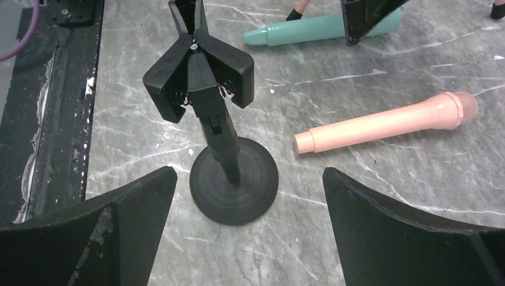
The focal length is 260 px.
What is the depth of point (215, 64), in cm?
12.6
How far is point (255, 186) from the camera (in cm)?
31.0
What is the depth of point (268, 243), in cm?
30.0
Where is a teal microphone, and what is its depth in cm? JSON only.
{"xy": [323, 27], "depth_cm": 37.9}
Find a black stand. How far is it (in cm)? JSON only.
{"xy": [202, 71], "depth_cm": 12.1}
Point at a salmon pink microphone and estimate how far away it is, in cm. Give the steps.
Position in the image: (448, 109)
Opposite edges: (295, 136), (477, 105)
Size in the image = √((477 − 295)² + (136 − 105)²) = 185 px
Physical size ≈ 23.0 cm
Distance from the camera = focal length × physical size / size in the image = 260 × 23.0 / 185 = 32.3 cm
